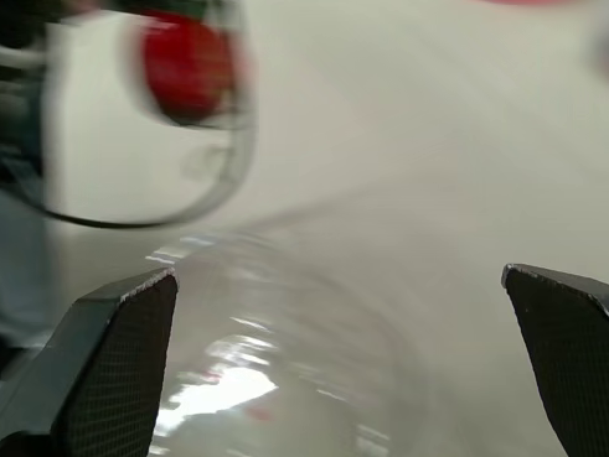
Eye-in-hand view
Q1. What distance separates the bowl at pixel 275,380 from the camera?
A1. About 277mm.

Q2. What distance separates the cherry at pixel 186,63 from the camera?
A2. About 150mm.

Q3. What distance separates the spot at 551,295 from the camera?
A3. About 84mm.

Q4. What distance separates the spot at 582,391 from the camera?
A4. About 74mm.

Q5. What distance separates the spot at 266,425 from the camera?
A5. About 260mm.

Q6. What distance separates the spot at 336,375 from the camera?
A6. About 274mm.

